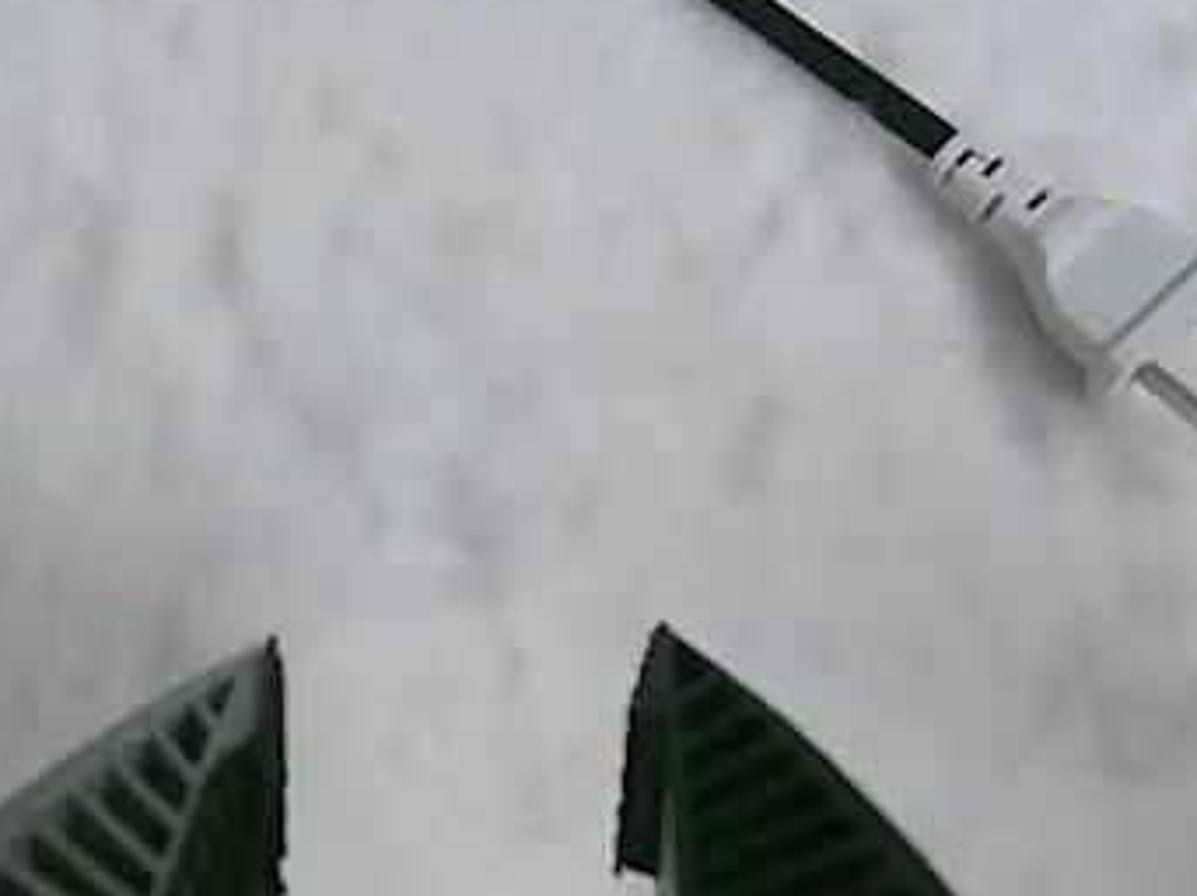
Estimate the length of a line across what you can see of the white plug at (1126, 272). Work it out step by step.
Real size: about 2.2 cm
Edges: (1085, 372), (1152, 210)
Size in the image = sqrt((1152 - 1085)^2 + (372 - 210)^2) = 175 px
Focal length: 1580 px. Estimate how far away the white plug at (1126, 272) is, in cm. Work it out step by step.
Depth = focal length * real size / size in the image = 1580 * 2.2 / 175 = 19.9 cm
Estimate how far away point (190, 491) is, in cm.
21.4
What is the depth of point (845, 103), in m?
0.217
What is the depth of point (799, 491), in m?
0.202
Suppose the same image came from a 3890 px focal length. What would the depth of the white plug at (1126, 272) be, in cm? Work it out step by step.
Depth = focal length * real size / size in the image = 3890 * 2.2 / 175 = 48.9 cm
